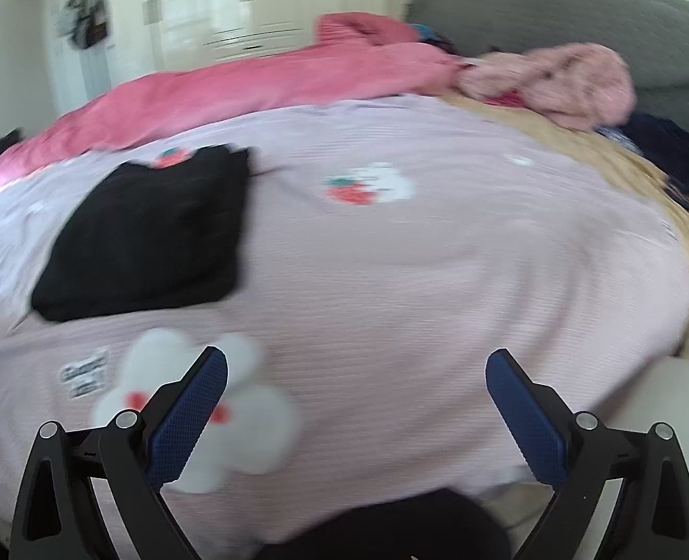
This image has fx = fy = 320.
Input: how far is the spot at pixel (217, 430) from the spot at pixel (465, 473) in real life
Report lengths in inches. Number only.
Output: 5
Input: Find the distance between the fuzzy pink garment near (564, 81) and the spot at pixel (282, 82). Report lengths in inches. Number only.
Output: 28
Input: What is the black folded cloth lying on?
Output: The pale bed cover
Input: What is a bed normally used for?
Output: It is used for sleeping or resting.
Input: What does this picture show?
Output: A gripper's two fingers reach over a bed with a pale printed cover, with a dark folded cloth and some bunched-up bedding on it.
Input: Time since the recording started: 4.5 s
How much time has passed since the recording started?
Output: 4.5 s have passed since the recording started.
